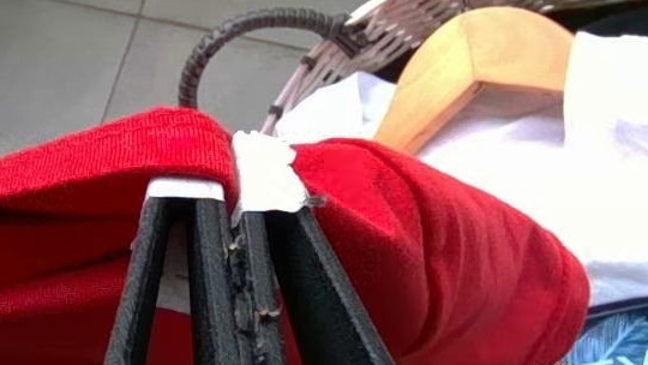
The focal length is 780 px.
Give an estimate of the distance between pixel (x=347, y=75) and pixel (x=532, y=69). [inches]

Around 5.3 inches.

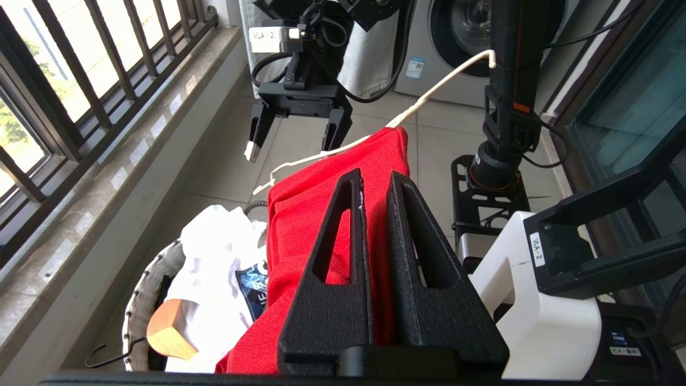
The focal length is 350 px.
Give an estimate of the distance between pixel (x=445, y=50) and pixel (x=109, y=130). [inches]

Around 50.5 inches.

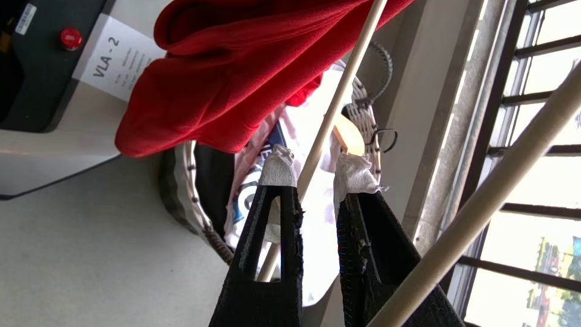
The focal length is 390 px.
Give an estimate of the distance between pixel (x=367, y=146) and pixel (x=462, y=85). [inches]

Around 15.8 inches.

